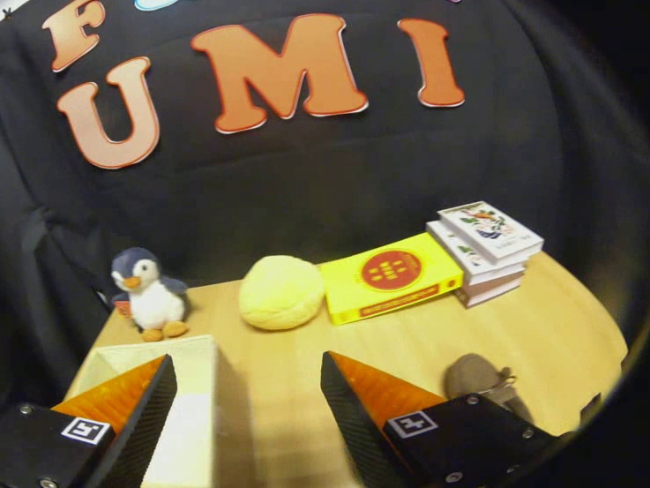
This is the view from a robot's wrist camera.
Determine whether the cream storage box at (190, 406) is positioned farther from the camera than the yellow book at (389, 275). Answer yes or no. no
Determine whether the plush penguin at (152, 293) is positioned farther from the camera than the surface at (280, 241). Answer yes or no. no
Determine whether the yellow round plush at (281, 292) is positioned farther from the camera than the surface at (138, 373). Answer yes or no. yes
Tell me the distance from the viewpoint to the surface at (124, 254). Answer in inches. 18.0 inches.
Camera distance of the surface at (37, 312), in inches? 21.0 inches, roughly.
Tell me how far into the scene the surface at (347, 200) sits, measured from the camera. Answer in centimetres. The camera is 74.3 centimetres from the surface at (347, 200).
